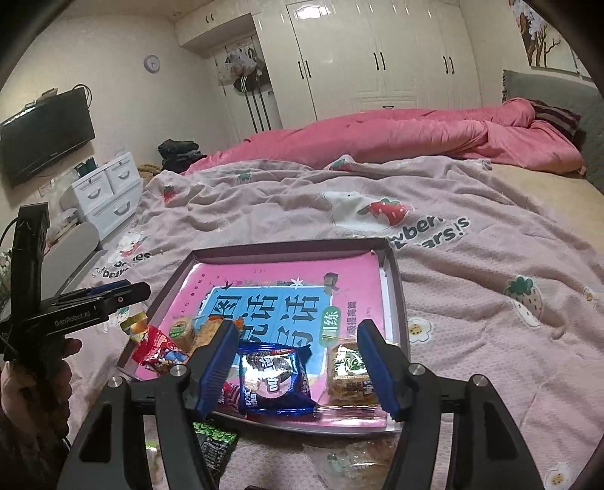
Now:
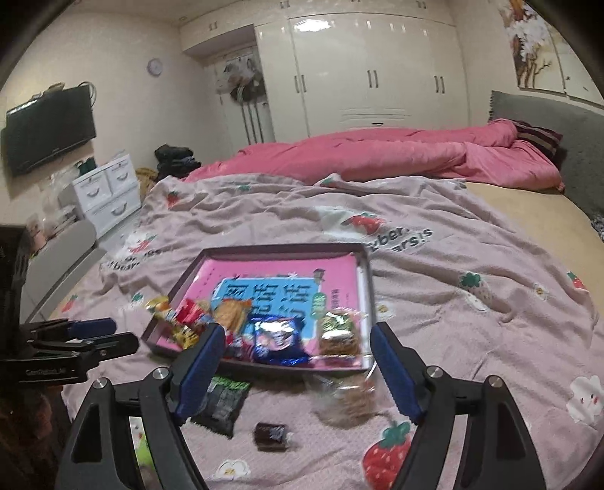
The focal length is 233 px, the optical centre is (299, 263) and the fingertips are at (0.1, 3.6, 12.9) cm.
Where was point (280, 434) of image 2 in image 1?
out of view
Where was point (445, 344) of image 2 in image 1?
[495, 377]
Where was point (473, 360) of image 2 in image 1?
[526, 399]
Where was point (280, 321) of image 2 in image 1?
[276, 354]
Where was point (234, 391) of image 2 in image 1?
[217, 443]
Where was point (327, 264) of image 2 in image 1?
[341, 267]
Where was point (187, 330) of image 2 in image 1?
[162, 360]
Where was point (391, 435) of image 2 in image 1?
out of view
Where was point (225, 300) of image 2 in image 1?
[212, 318]
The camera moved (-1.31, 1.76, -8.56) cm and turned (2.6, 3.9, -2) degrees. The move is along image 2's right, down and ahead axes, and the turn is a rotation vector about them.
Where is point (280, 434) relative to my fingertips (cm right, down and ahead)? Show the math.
Match in image 1: out of view, so can't triangulate
Estimated depth ≈ 16.6 cm
Right of the camera ≈ -1.7 cm
Down from the camera ≈ 15.3 cm
Offset = (right, down, depth) - fingertips = (-1.7, 15.3, 16.6) - (0.1, 3.6, 12.9) = (-1.8, 11.7, 3.7) cm
Would the fingertips close on that exact spot? no
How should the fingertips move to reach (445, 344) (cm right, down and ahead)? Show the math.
Match in image 1: (495, 377)
Lens distortion: too large to triangulate
Estimated depth ≈ 21.5 cm
Right of the camera ≈ 16.7 cm
Down from the camera ≈ 9.2 cm
Offset = (right, down, depth) - fingertips = (16.7, 9.2, 21.5) - (0.1, 3.6, 12.9) = (16.6, 5.6, 8.6) cm
Would the fingertips close on that exact spot? no
